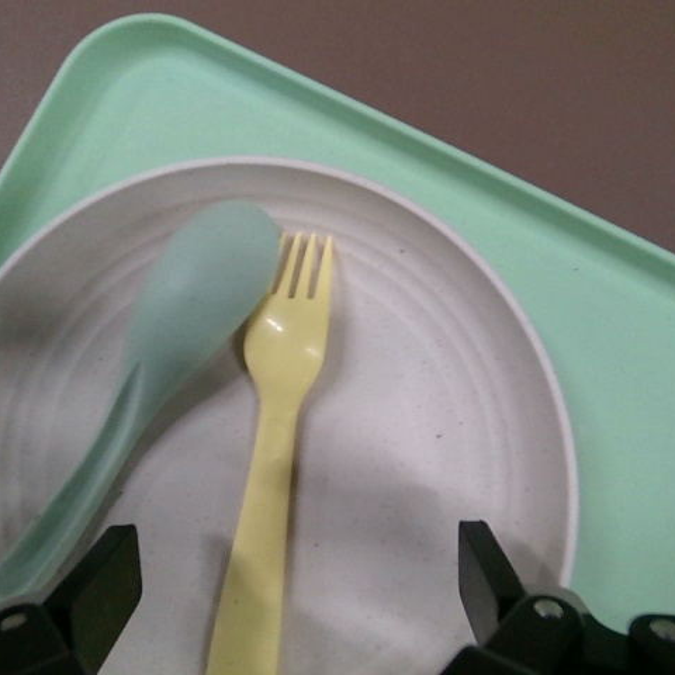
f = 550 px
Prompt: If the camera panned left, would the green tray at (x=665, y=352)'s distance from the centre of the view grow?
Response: Yes

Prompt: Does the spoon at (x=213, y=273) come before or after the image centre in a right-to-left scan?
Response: After

